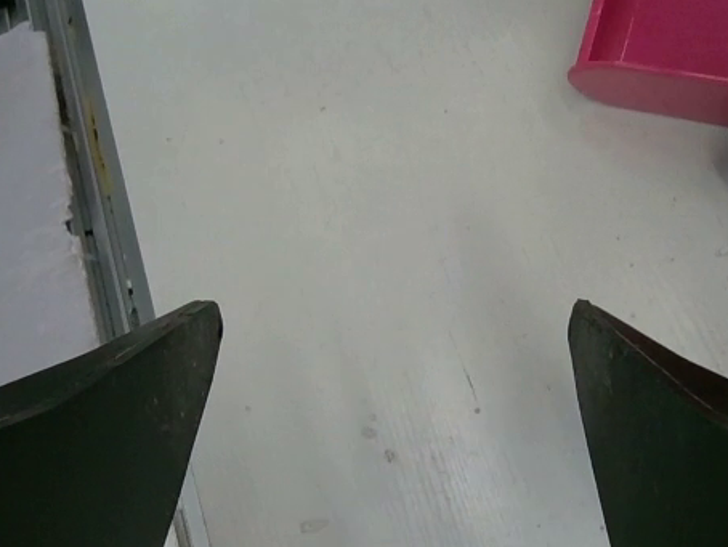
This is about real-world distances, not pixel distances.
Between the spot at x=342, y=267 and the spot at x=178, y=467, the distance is twenty-one centimetres.
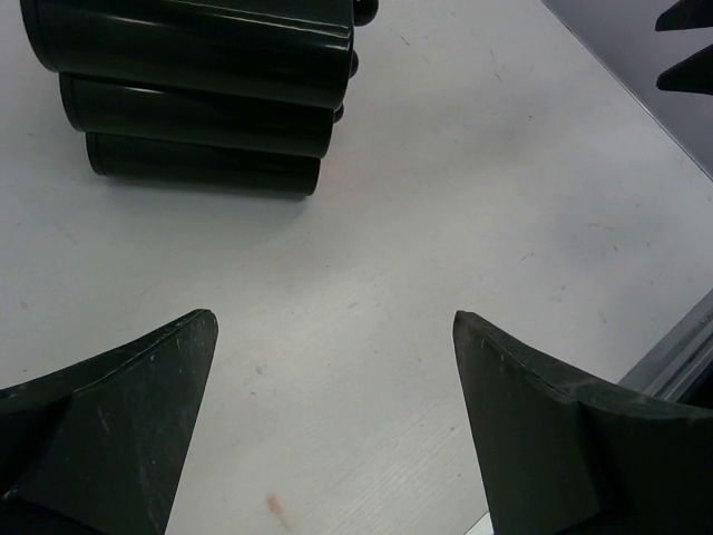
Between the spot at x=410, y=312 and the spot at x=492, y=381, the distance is thirty-one centimetres.
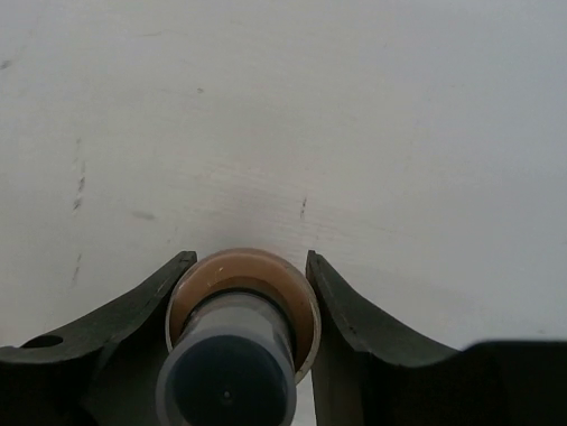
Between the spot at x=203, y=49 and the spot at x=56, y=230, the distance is twelve centimetres.
